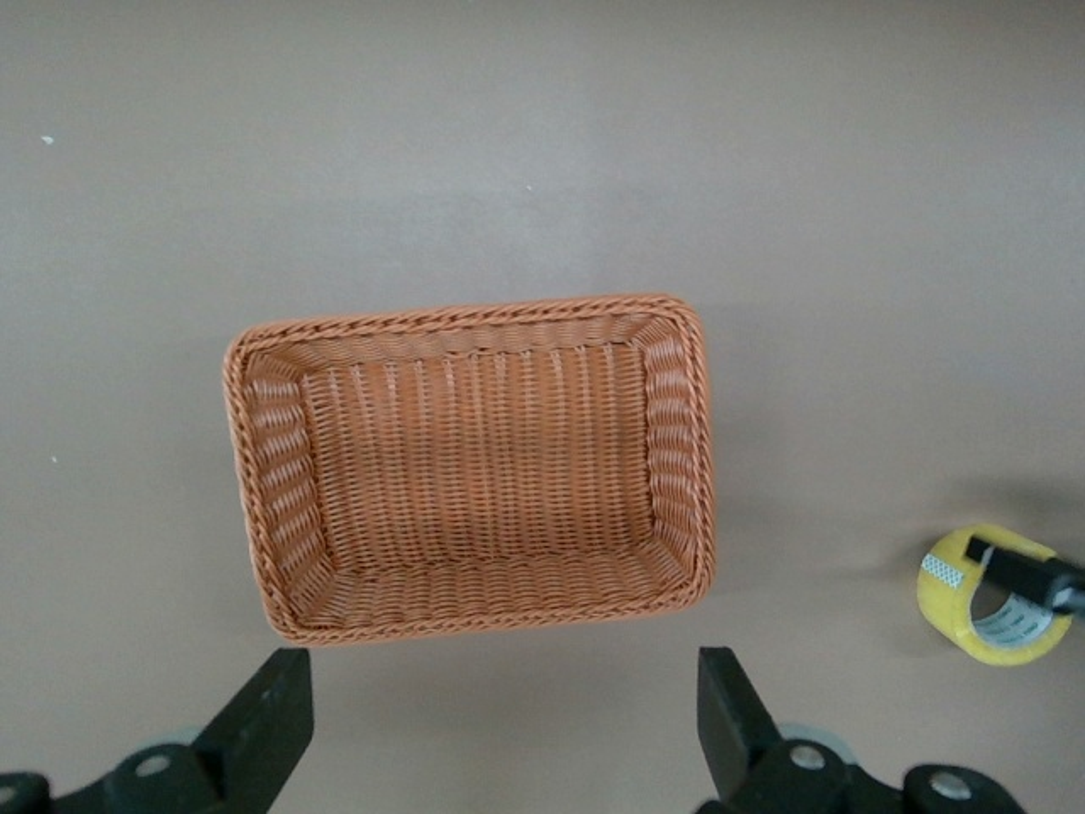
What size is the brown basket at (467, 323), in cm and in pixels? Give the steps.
True size ≈ 34.2 cm
Opposite edges: (242, 489), (711, 445)
Apparent size = sqrt((711 - 242)^2 + (489 - 445)^2) = 471 px
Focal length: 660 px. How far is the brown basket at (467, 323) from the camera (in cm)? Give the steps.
Depth = focal length * true size / apparent size = 660 * 34.2 / 471 = 47.9 cm
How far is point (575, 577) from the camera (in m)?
0.527
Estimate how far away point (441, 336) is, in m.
0.480
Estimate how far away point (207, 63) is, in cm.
47.9
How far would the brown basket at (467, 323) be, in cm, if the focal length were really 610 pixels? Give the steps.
Depth = focal length * true size / apparent size = 610 * 34.2 / 471 = 44.3 cm
